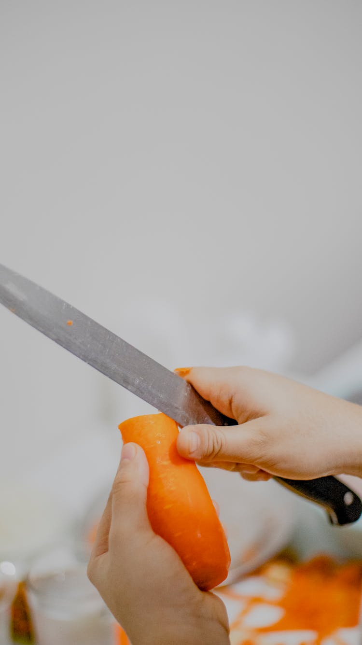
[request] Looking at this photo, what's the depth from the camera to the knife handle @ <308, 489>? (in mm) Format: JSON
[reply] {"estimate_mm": 452}
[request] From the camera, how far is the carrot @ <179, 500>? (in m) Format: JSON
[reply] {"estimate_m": 0.37}
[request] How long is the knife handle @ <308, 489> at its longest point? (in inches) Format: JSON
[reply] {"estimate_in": 5}
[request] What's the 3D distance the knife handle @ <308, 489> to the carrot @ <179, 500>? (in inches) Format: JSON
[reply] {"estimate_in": 5}
